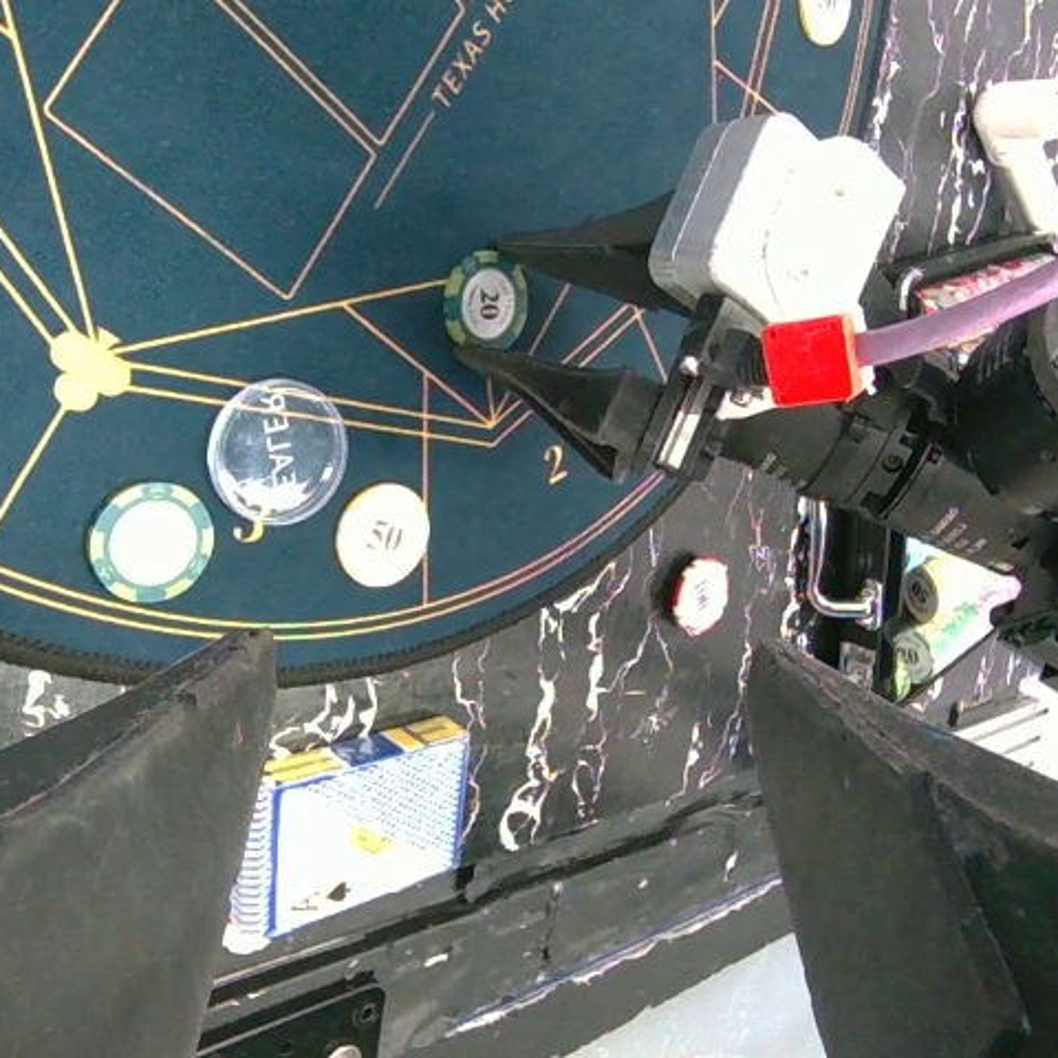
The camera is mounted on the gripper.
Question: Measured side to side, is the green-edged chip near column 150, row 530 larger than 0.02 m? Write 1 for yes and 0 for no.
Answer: 1

